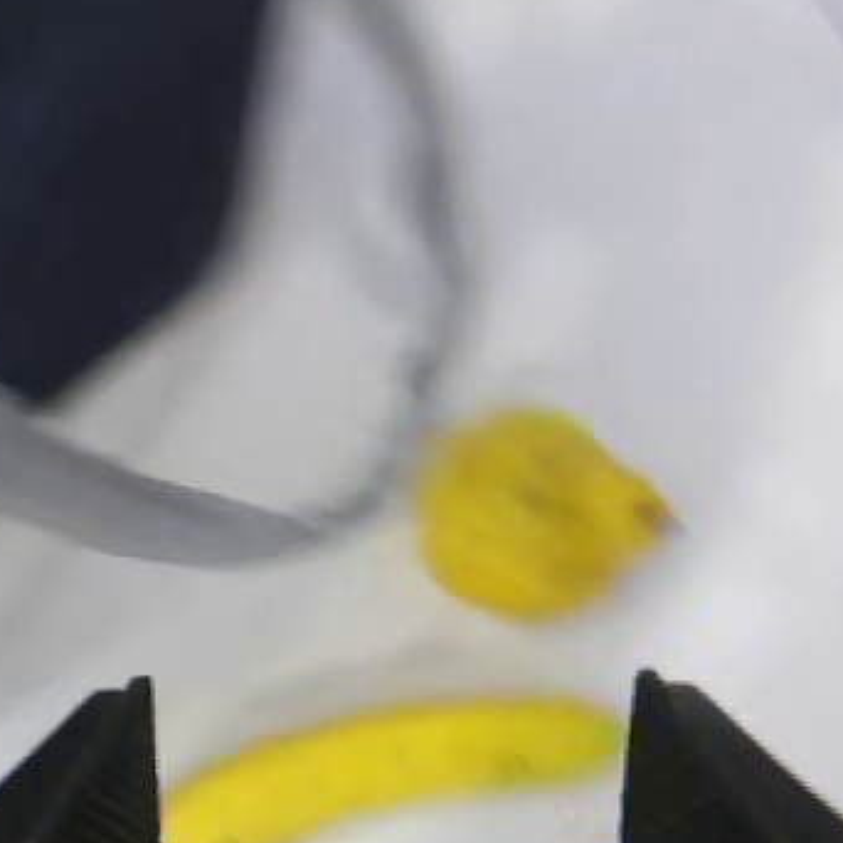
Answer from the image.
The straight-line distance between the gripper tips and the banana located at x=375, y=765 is 0.267 m.
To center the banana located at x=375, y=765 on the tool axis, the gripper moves 0.001 m to the left and 0.158 m down.
